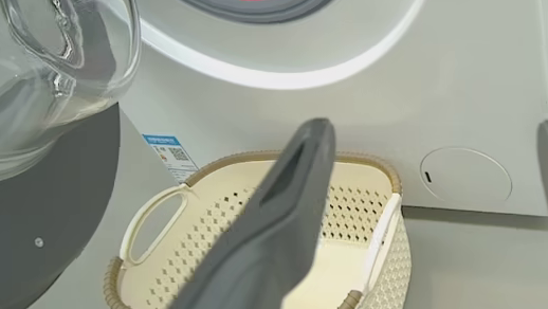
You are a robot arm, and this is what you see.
**Let me know the depth of the surface at column 491, row 15. In centimetres, please. Just the number.**
43.7

**Nearer to camera: the surface at column 405, row 151, or the surface at column 390, row 16?**
surface at column 390, row 16

**Is the separation between the surface at column 539, row 291 and the camera under 73 cm?**
Yes.

